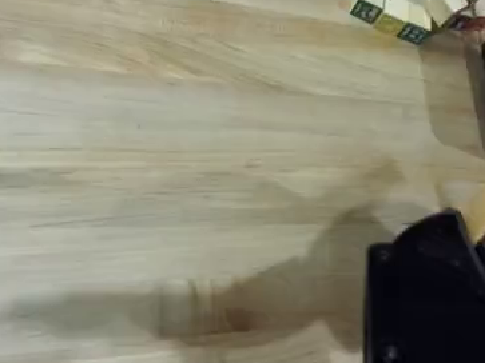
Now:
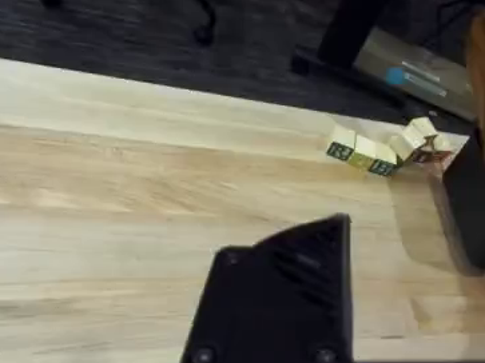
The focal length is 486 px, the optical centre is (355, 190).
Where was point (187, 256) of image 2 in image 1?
[193, 127]
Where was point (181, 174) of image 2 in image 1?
[182, 30]
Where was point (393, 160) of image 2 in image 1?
[427, 26]
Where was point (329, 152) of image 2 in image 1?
[353, 12]
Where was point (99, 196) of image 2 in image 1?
[89, 53]
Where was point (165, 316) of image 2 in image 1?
[171, 192]
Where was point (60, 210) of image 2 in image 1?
[45, 67]
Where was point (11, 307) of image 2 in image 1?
[0, 176]
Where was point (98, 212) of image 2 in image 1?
[88, 72]
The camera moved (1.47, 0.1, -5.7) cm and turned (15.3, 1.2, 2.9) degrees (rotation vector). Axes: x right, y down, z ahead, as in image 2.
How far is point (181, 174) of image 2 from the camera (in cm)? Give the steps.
Same point in image 1: (182, 30)
Lens distortion: small
With the camera's turn undone = (182, 30) rotated by (-15.3, -1.2, -2.9) degrees = (174, 173)
Shift in x = 174 - 181 = -7 px, too small to triangulate
Estimated depth ≈ 54.3 cm
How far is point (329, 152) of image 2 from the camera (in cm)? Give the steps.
Same point in image 1: (353, 12)
Lens distortion: small
With the camera's turn undone = (353, 12) rotated by (-15.3, -1.2, -2.9) degrees = (338, 150)
Shift in x = 338 - 329 = 9 px, too small to triangulate
Estimated depth ≈ 64.2 cm
